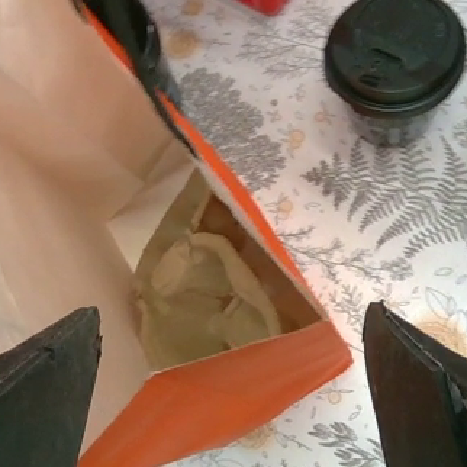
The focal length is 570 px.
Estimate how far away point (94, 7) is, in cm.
41.6
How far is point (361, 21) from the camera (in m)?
0.364
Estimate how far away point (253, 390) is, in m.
0.243
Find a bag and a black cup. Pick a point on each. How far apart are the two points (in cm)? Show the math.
Bag: at (54, 197), depth: about 34.9 cm
Black cup: at (396, 45), depth: about 35.3 cm
Offset across the image: about 23.2 cm
Depth offset = 35.3 - 34.9 = 0.4 cm
Distance = sqrt(offset across the image^2 + depth offset^2) = sqrt(23.2^2 + 0.4^2) = 23.2 cm
